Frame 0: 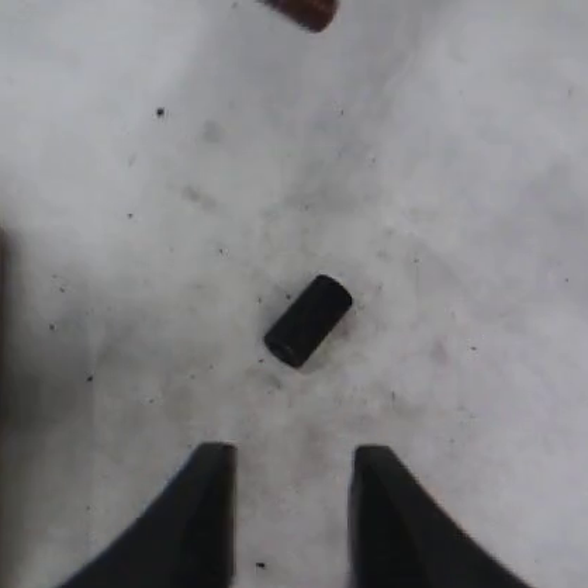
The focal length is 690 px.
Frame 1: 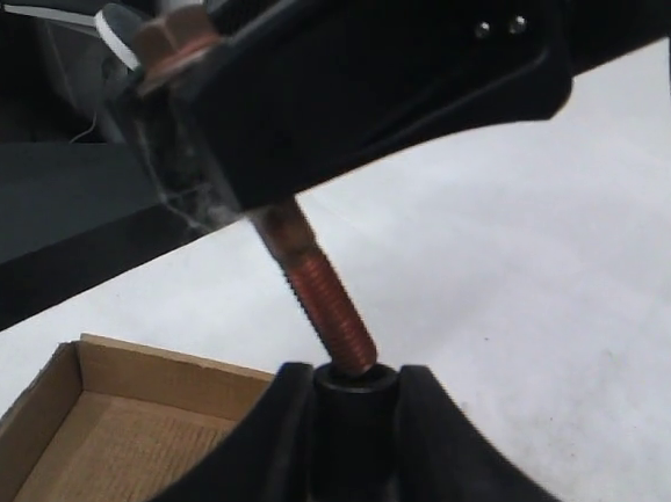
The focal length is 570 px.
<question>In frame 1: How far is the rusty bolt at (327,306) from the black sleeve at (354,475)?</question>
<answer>Best guess: 1.2 in.</answer>
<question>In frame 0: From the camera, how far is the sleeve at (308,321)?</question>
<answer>Close to 9.0 in.</answer>
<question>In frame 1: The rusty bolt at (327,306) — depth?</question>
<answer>4.0 in from the camera.</answer>
